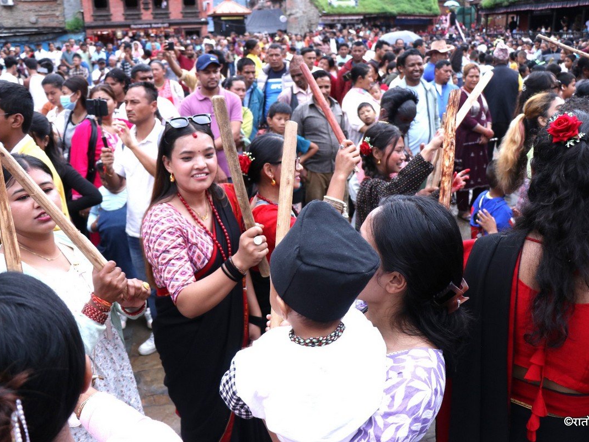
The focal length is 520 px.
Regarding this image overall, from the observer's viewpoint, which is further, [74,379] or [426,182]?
[426,182]

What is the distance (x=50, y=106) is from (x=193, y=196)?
4911 millimetres

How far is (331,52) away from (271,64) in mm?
7750

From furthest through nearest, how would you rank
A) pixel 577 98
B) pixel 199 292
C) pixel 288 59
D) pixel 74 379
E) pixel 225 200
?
pixel 288 59, pixel 577 98, pixel 225 200, pixel 199 292, pixel 74 379

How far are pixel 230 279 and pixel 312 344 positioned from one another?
2.59 ft

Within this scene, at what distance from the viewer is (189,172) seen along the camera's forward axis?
7.80 ft

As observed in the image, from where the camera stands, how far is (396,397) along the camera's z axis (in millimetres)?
1392

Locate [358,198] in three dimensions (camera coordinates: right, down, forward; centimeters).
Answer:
(42, -15, 342)

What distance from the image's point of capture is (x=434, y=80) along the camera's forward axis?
6.69 m

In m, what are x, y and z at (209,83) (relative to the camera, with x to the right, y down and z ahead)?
(-0.89, -1.43, 5.42)

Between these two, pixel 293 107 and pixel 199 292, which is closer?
pixel 199 292

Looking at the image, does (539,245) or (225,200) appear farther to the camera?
(225,200)

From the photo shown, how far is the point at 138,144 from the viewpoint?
3.84m

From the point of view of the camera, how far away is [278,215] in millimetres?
1950

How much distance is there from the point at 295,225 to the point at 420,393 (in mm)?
571

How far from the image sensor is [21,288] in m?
1.13

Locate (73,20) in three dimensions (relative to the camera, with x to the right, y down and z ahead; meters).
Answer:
(-17.29, -15.68, 40.63)

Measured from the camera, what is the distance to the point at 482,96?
636 cm

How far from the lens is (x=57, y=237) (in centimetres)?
239

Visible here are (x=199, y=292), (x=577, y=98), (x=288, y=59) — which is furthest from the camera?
(x=288, y=59)

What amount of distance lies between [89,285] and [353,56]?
7329 millimetres

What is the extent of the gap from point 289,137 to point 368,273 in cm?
88

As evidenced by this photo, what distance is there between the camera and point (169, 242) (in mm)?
2201
